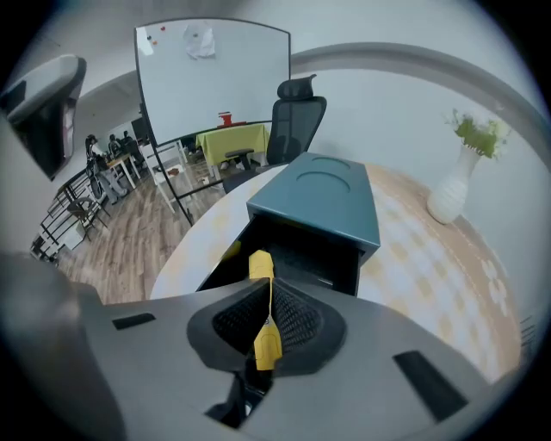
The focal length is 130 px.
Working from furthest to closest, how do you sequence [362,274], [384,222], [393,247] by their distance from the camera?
[384,222], [393,247], [362,274]

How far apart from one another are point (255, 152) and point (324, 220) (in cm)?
185.1

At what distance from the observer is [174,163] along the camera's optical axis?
1467 mm

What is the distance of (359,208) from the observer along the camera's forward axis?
139mm

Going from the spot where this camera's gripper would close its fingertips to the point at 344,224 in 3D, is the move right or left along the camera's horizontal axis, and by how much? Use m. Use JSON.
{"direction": "right", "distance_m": 0.078}

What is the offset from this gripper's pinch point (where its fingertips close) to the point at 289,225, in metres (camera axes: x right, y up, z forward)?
(0.023, 0.043, 0.038)

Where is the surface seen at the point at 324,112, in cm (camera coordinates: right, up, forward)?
(27.6, 58.6, 58.9)

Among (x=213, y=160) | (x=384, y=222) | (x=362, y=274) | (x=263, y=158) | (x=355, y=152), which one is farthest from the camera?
(x=263, y=158)

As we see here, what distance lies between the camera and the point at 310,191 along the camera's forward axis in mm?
168

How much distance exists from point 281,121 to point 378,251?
1.06 m

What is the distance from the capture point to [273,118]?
93.0 centimetres

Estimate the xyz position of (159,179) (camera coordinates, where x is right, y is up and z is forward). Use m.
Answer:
(-1.320, 0.421, 1.165)

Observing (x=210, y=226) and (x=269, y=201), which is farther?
(x=210, y=226)

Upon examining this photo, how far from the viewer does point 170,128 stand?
2.096 feet

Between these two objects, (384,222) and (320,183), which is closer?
(320,183)

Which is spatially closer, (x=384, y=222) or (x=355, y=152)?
(x=384, y=222)

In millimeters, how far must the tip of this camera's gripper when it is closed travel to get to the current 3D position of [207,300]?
55

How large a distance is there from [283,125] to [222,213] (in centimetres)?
93.4

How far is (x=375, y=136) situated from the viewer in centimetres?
74.9

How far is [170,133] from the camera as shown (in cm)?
65.9

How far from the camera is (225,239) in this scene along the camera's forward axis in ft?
0.67

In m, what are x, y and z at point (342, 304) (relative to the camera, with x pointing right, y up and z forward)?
(0.038, -0.050, 0.060)

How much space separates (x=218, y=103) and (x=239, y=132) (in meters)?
0.73

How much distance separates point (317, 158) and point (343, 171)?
7.4 centimetres

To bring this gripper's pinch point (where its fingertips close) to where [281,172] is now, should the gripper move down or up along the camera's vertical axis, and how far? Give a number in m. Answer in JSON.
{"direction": "up", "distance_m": 0.126}

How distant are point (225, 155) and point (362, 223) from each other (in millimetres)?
1107

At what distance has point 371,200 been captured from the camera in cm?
14.9
